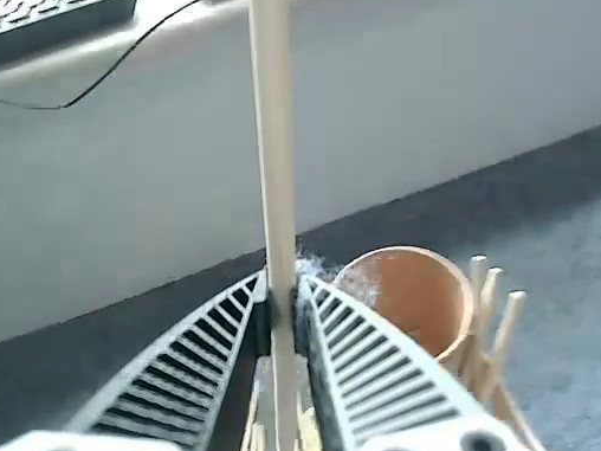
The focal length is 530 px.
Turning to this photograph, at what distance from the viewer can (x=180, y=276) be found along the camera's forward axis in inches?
22.63

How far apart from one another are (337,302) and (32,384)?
49.1 cm

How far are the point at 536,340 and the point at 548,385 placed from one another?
4.0 centimetres

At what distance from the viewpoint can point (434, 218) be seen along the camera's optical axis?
1.852 ft

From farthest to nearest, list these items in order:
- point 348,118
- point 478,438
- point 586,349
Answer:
point 348,118 > point 586,349 > point 478,438

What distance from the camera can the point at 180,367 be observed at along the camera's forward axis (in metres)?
0.100

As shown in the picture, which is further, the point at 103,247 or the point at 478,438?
the point at 103,247

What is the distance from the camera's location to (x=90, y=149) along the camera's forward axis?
44.8 cm

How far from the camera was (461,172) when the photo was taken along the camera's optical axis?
0.599 metres

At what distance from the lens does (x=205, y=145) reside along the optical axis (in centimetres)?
47.7

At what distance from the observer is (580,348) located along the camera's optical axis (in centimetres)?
44.0

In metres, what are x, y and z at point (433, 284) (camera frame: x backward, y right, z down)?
(-0.310, 0.077, 0.034)

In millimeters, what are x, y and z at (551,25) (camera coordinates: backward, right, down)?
(-497, 238, -189)

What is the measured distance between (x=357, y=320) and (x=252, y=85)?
36.9 cm

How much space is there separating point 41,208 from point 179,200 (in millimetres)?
117

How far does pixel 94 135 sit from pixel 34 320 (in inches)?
9.01

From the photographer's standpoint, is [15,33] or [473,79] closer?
[15,33]

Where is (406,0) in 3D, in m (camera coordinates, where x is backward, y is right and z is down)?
(-0.436, 0.088, -0.187)

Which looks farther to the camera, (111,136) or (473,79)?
(473,79)

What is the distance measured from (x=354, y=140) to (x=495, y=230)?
0.557 ft

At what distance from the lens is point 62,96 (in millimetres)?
404

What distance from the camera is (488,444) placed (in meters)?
0.077

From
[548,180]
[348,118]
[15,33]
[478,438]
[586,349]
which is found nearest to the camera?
[478,438]
